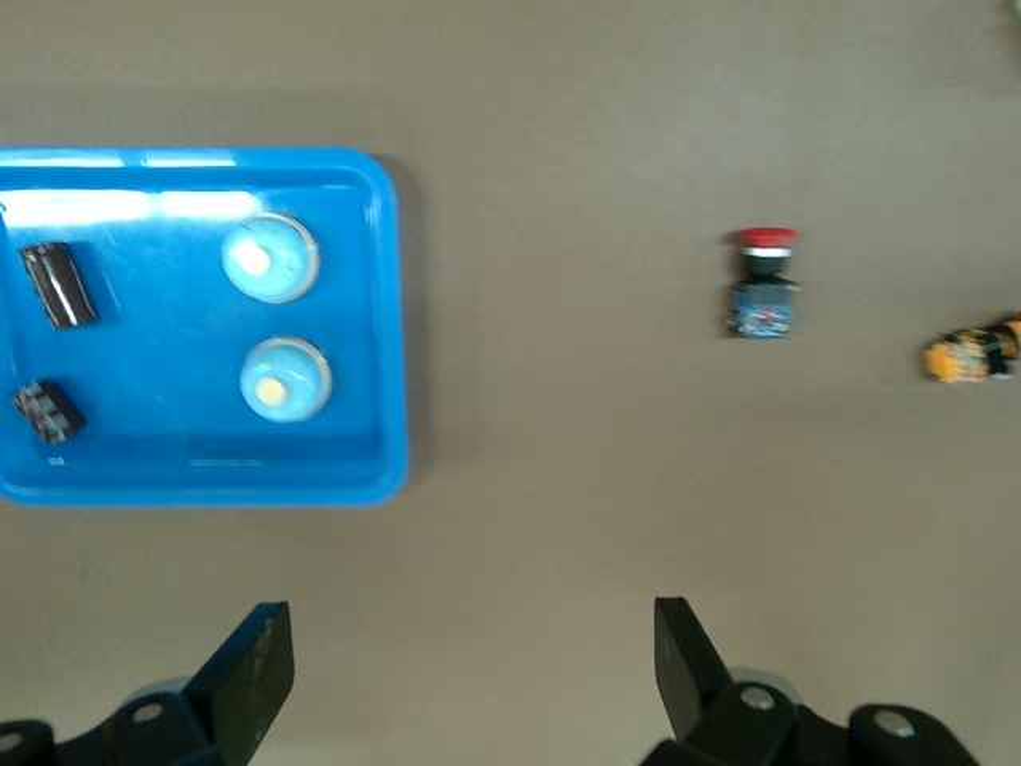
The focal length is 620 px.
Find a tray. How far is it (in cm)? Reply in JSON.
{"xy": [391, 319], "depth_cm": 44.4}
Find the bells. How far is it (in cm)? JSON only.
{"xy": [272, 257], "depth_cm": 42.3}
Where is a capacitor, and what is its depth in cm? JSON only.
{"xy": [58, 286], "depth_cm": 43.9}
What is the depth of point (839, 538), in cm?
52.4
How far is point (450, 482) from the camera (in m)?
0.51
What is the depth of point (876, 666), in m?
0.56
